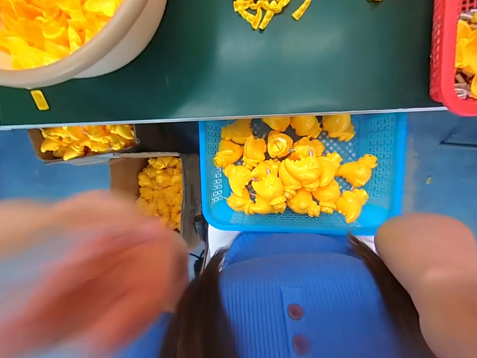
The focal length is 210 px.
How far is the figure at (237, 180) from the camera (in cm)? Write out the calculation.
Opposite edges: (237, 165), (237, 196)
Physical size ≈ 6.4 cm
Size in the image = 196 - 165 = 31 px
Distance from the camera = focal length × physical size / size in the image = 210 × 6.4 / 31 = 43.4 cm
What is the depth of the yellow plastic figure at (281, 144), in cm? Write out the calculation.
Opposite edges: (278, 131), (278, 158)
Physical size ≈ 5.1 cm
Size in the image = 158 - 131 = 27 px
Distance from the camera = focal length × physical size / size in the image = 210 × 5.1 / 27 = 39.7 cm
